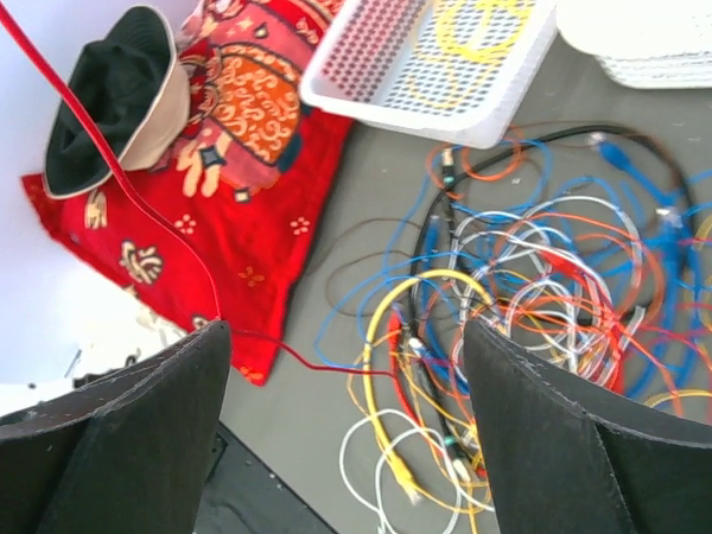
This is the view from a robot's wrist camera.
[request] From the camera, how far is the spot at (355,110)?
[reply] I'd estimate 497 mm.
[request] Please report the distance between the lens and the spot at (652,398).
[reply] Somewhere near 357 mm.
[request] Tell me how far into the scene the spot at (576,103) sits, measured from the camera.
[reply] It's 479 mm away.
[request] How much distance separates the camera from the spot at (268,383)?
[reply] I'd say 567 mm.
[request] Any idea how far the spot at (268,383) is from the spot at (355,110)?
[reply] ~335 mm
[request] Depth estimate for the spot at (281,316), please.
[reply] The camera is 569 mm from the spot at (281,316).
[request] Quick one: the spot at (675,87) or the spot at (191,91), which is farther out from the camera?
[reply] The spot at (191,91).
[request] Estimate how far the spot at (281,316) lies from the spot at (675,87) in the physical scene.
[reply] They're about 466 mm apart.
